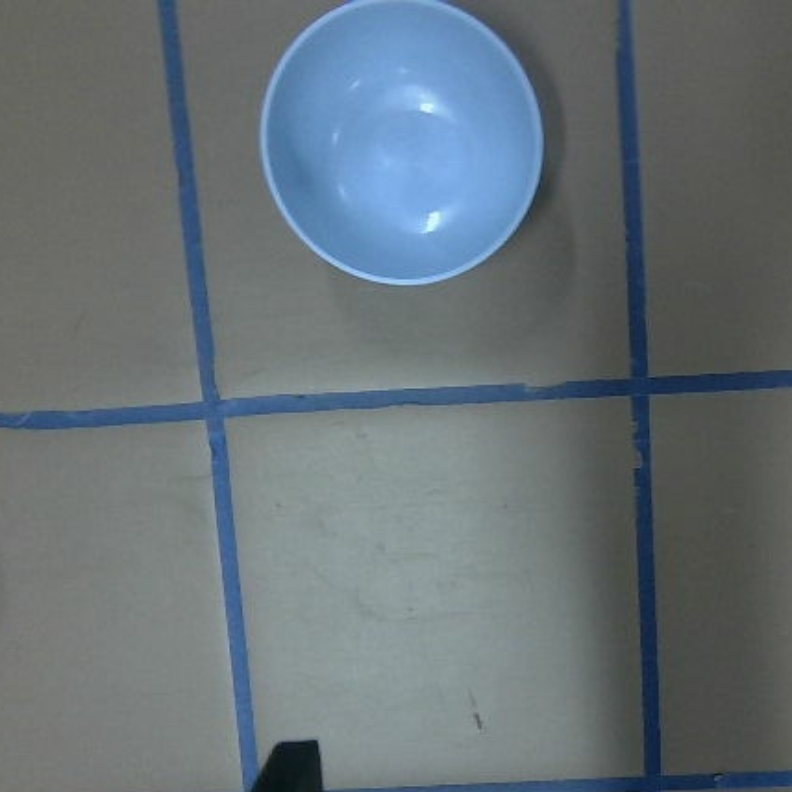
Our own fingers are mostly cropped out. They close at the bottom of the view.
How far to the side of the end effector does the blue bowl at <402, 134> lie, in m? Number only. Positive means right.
-0.073
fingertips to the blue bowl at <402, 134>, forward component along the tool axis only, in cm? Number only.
31.5
